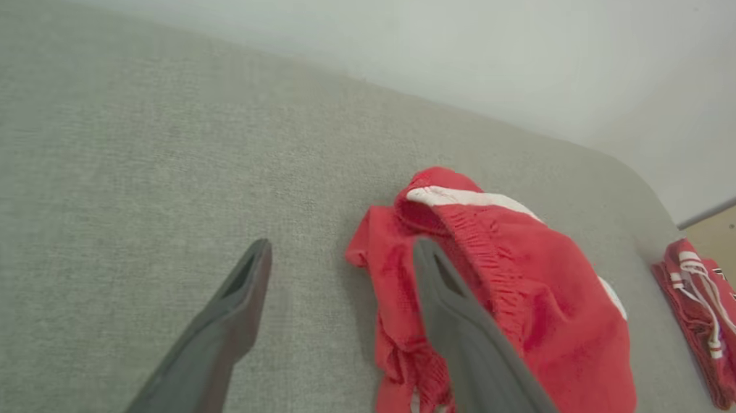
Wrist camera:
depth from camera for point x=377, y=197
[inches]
10.4 inches
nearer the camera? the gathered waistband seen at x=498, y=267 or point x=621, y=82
the gathered waistband seen at x=498, y=267
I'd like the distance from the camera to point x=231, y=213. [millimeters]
202 millimeters
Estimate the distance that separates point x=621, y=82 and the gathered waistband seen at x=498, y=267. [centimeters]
62.6 centimeters
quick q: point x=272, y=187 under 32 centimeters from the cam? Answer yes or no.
yes
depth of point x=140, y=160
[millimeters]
194 millimeters
